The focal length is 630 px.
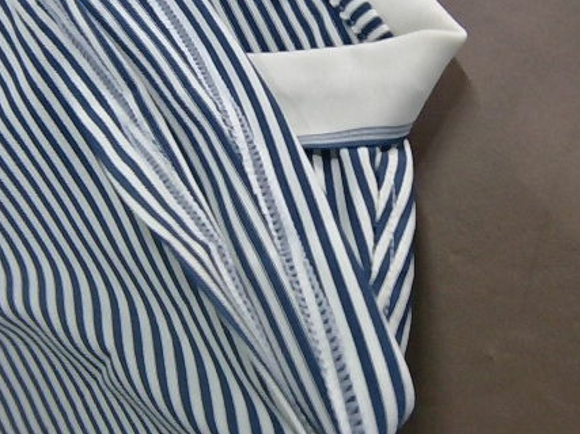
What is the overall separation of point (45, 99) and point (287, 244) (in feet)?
0.399

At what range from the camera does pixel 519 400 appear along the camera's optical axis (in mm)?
213

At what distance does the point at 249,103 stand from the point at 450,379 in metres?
0.117

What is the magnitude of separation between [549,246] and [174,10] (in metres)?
0.158

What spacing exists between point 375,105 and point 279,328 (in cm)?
8.5

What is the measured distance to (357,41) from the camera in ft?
0.742

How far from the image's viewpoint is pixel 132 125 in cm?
22.2

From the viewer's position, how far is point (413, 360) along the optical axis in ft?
0.729

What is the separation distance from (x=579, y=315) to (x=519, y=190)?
4.6 cm

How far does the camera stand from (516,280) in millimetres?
215

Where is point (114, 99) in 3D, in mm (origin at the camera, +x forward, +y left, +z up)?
(227, 64, 43)

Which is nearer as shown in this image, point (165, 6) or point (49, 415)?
point (165, 6)

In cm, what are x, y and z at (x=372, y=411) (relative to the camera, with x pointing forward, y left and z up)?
(19.1, -2.5, -5.8)

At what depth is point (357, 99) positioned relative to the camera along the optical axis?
221 millimetres

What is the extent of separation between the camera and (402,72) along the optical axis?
0.710 feet

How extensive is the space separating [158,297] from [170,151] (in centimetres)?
5.5

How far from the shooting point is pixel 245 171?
20.7 centimetres

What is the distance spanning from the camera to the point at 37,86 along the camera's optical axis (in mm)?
250

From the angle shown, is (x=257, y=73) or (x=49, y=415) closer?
(x=257, y=73)

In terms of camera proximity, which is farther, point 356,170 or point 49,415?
point 49,415

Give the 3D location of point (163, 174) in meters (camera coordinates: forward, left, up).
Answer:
(0.216, 0.043, 0.015)
